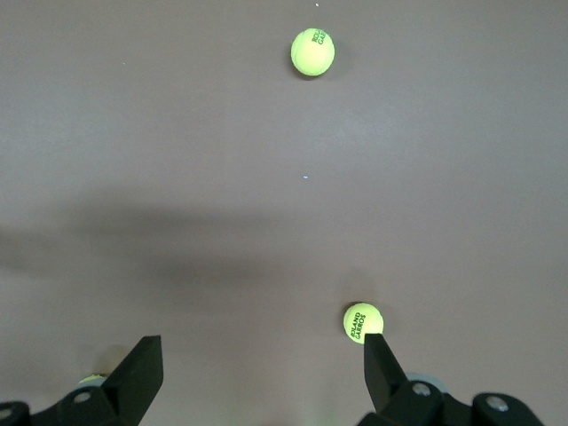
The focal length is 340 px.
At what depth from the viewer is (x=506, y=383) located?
65.2cm

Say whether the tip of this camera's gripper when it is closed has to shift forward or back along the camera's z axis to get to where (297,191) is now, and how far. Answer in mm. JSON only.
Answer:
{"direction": "forward", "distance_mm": 442}

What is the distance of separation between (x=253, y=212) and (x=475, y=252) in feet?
1.330

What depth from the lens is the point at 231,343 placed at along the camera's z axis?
0.652 m

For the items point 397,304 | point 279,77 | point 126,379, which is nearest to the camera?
point 126,379

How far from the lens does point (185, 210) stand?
24.24 inches

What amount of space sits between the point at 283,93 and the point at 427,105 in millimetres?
244

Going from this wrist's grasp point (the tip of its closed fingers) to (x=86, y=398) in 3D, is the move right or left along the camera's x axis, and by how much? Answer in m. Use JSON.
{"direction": "left", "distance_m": 0.049}

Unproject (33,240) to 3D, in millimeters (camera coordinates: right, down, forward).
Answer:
(-469, 49, 631)

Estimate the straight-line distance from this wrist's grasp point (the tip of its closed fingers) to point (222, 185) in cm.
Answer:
46.8

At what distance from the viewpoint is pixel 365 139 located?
590mm

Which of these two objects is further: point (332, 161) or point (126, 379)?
point (332, 161)

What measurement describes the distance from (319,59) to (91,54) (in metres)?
0.387

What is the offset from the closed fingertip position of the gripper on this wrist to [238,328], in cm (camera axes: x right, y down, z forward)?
(-7.9, 15.6, 48.4)

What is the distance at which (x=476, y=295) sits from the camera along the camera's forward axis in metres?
0.627

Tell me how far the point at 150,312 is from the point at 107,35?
1.624 feet

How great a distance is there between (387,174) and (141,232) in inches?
17.81

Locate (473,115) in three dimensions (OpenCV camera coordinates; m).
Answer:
(0.318, -0.168, 0.579)

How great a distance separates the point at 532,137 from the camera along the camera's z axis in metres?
0.582

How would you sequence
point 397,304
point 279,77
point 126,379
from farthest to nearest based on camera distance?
point 397,304
point 279,77
point 126,379

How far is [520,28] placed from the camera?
0.557 m

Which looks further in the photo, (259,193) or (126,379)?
(259,193)

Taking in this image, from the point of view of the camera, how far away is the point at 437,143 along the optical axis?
23.13 inches

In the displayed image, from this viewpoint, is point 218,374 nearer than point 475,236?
No

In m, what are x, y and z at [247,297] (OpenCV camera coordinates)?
(-0.072, 0.155, 0.637)

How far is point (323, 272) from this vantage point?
2.056 ft

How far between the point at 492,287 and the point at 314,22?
56.1cm
